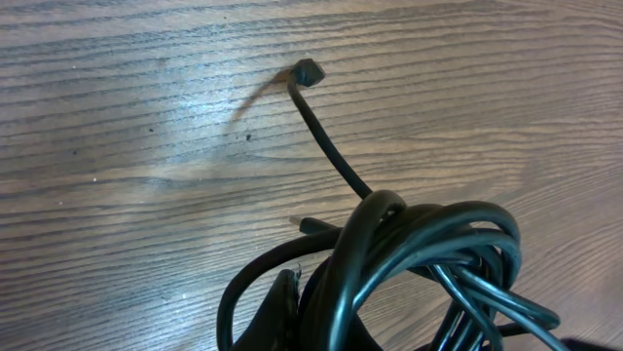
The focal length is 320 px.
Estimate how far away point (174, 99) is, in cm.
18.4
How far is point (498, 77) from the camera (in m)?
0.316
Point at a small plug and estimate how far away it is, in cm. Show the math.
Pixel: (308, 71)
Opposite edges: (300, 61), (315, 84)
Span in pixels = sqrt((315 - 300)**2 + (84 - 61)**2) = 27 px
Physical span ~ 1.8 cm
Depth = focal length * physical span / span in pixels = 320 * 1.8 / 27 = 21.3 cm
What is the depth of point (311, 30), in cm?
21.8
